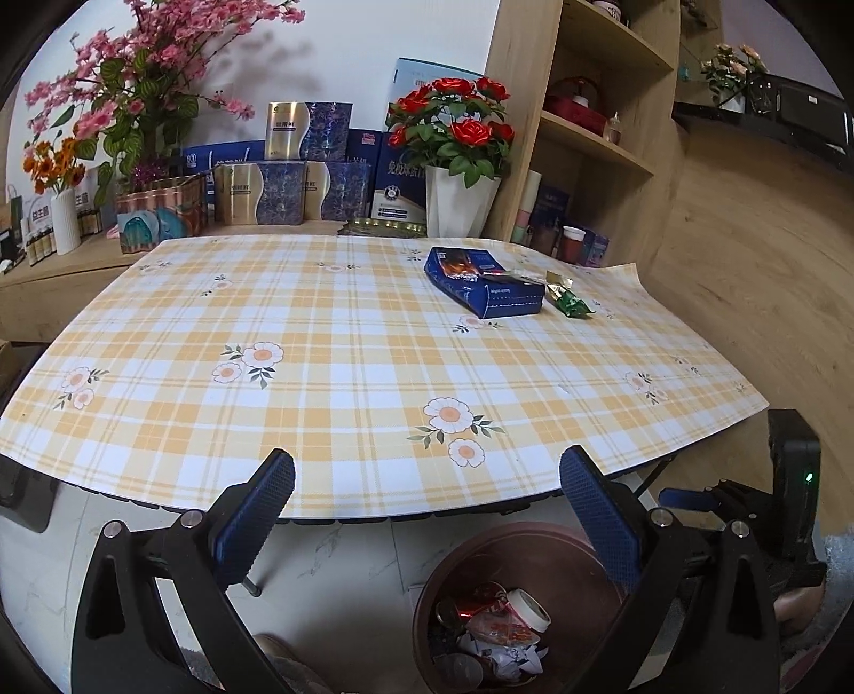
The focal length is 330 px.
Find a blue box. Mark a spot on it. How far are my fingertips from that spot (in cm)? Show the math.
Where the fingertips would meet: at (424, 440), depth ≈ 13.1 cm
Blue box: at (482, 286), depth ≈ 39.3 cm
Ahead = object depth − fingertip depth = 39.3 − 13.1 = 26.2 cm
Right of the fingertips ≈ 7.1 cm
Down from the fingertips ≈ -11.9 cm
Straight-line distance = √(ahead² + right² + down²) = √(26.2² + 7.1² + (-11.9)²) = 29.6 cm
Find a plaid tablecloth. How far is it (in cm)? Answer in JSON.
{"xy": [347, 362], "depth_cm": 28.7}
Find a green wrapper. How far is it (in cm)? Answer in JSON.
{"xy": [568, 302], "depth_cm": 47.5}
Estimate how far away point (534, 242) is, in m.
0.825
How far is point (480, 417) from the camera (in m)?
0.261
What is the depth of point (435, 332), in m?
0.358
